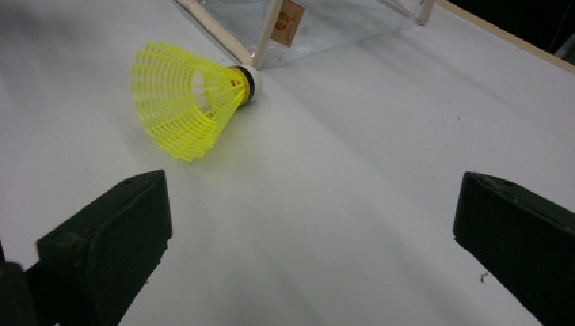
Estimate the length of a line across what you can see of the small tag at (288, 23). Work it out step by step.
True size ≈ 1.7 cm
Edge pixels: (277, 19), (297, 26)
Apparent size = √((297 - 277)² + (26 - 19)²) = 21 px
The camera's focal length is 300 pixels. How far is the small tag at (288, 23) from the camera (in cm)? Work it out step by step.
Depth = focal length · true size / apparent size = 300 · 1.7 / 21 = 24.3 cm
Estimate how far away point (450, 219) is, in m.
0.18
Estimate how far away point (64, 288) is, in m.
0.05
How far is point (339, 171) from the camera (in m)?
0.19
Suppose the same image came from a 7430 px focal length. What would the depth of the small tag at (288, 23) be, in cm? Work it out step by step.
Depth = focal length · true size / apparent size = 7430 · 1.7 / 21 = 601.5 cm
